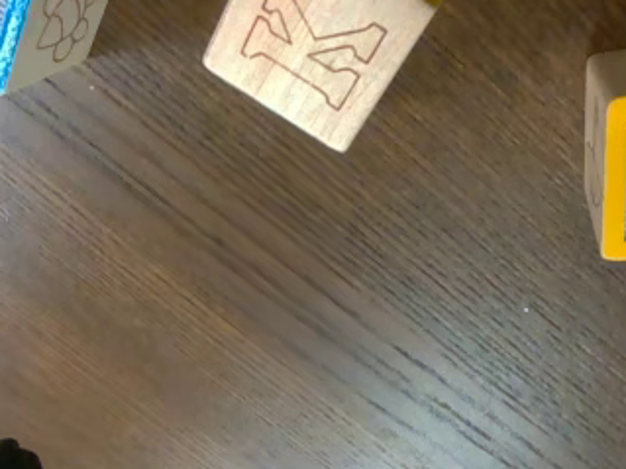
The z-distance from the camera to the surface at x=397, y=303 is 6.4 inches.
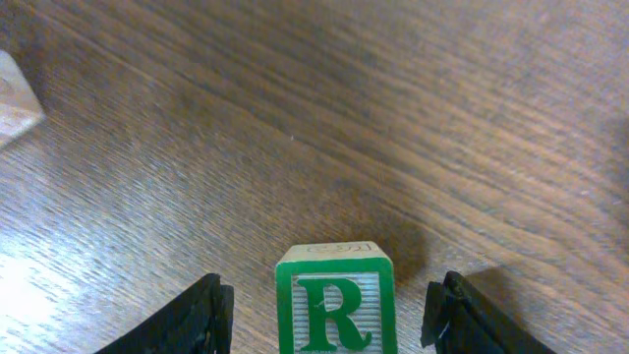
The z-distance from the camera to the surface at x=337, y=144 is 4.5 inches.
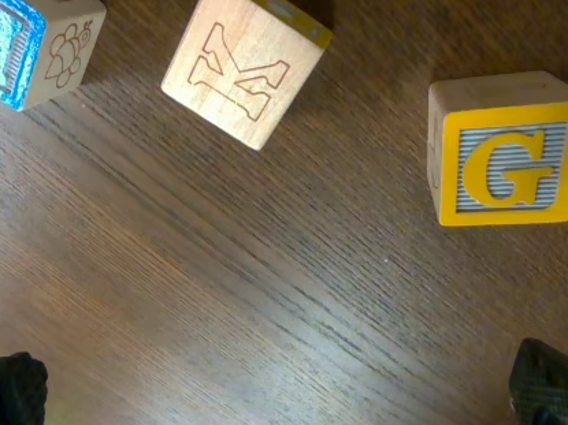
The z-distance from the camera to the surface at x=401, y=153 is 5.5 inches.
